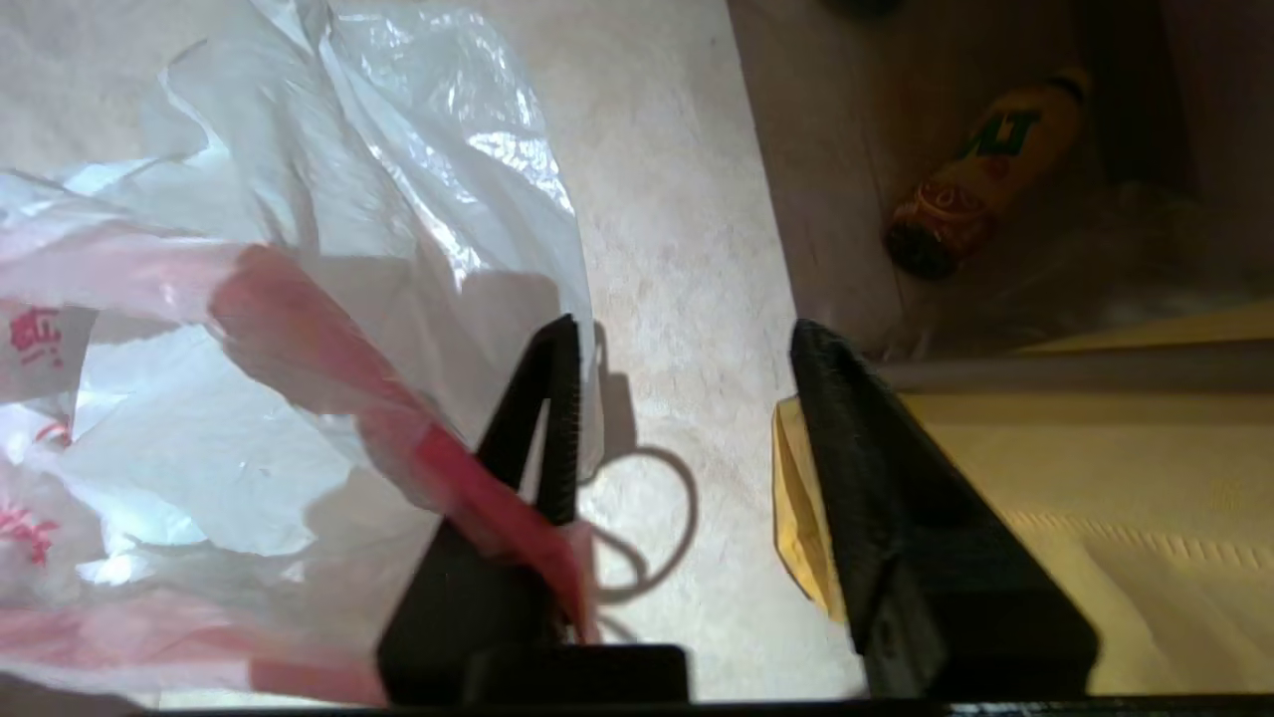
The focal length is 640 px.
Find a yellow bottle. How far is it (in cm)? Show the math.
Pixel: (980, 170)
Opposite edges: (899, 267), (1084, 72)
Size in the image = sqrt((1084 - 899)^2 + (267 - 72)^2) = 269 px
Real size: about 19.9 cm
Depth = focal length * real size / size in the image = 640 * 19.9 / 269 = 47.3 cm
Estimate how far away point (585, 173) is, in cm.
41.8
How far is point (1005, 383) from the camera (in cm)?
29.2
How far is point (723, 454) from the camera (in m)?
0.449
